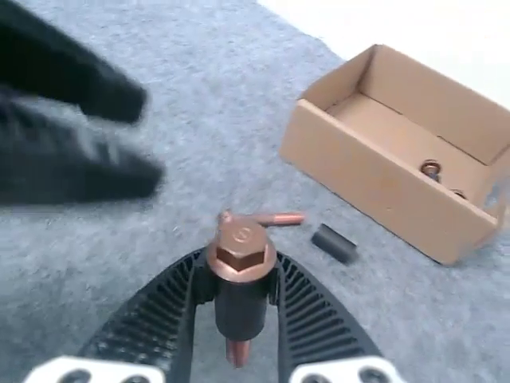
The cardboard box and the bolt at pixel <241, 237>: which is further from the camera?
cardboard box
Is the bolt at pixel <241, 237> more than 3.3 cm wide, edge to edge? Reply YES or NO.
NO
